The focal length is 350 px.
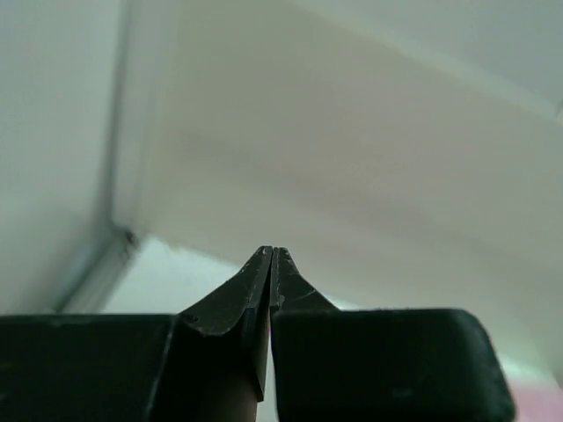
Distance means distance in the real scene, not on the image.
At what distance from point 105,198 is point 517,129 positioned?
75.1 centimetres

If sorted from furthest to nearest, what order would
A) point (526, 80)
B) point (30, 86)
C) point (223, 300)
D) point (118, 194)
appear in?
point (118, 194)
point (526, 80)
point (30, 86)
point (223, 300)

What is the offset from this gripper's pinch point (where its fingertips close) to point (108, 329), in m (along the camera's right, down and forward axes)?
(-0.011, -0.005, -0.116)

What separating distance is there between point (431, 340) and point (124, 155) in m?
0.717

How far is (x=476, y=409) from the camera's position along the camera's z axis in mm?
29

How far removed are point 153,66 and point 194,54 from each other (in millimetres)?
75

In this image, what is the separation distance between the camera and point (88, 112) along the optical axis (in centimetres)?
49.6

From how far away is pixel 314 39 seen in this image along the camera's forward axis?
50.8 centimetres

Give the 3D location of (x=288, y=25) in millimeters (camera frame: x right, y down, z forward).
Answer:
(7, -280, 501)

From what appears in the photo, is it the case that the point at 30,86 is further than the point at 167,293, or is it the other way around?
the point at 167,293

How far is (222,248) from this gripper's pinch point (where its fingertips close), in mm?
632

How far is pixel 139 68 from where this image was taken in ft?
1.843

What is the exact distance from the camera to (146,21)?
0.519 meters

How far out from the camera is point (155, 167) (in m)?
0.667

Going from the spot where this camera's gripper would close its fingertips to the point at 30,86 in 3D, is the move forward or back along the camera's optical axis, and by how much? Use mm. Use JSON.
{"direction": "forward", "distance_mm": 211}

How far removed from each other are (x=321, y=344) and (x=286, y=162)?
606mm

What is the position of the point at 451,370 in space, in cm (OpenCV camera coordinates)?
(1.5, 1.4, 3.0)

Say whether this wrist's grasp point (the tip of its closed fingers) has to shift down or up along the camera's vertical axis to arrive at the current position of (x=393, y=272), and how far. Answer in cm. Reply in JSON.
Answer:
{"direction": "down", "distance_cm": 10.8}

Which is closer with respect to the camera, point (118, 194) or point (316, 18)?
point (316, 18)

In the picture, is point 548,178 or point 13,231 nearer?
point 13,231

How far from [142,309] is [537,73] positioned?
0.765 meters

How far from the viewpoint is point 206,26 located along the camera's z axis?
0.513 meters

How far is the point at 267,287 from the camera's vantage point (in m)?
0.104

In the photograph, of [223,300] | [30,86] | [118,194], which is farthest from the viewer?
[118,194]

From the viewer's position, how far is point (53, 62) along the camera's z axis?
0.383 metres

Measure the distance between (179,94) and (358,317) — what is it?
0.614 m

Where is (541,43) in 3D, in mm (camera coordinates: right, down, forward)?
(366, -245, 485)
